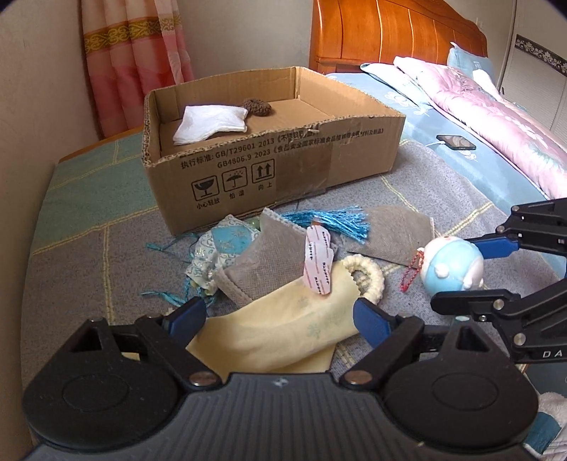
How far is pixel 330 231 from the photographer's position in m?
0.213

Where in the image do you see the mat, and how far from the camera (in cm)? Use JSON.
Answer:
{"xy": [89, 255], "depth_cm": 19.9}

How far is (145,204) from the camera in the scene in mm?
244

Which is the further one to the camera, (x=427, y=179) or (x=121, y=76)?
(x=121, y=76)

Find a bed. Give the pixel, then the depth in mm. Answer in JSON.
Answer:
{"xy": [478, 117], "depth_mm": 659}

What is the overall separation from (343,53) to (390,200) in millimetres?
1095

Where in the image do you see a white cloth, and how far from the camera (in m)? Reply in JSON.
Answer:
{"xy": [213, 122], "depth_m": 0.301}

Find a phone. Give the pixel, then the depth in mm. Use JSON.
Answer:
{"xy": [455, 142], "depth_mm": 634}

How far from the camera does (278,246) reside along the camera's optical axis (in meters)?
0.179

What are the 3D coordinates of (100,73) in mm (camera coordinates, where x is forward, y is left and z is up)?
(496, 497, 455)

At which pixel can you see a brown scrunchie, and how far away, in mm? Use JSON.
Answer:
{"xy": [257, 106], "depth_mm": 342}

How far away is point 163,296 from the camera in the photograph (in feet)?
0.587

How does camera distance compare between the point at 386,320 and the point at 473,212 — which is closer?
the point at 386,320

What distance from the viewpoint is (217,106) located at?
340mm

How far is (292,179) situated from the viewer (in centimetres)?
22.8

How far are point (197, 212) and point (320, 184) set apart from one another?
11.8cm

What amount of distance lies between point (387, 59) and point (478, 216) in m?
1.263

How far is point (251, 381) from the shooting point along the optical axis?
5.6cm

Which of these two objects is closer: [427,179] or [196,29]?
[427,179]

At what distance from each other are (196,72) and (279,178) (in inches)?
41.89

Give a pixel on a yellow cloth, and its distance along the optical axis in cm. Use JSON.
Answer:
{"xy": [284, 330], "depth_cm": 14.8}

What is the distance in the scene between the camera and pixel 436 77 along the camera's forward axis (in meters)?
0.796

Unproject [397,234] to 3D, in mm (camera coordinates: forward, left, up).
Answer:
(207, -98, 3)
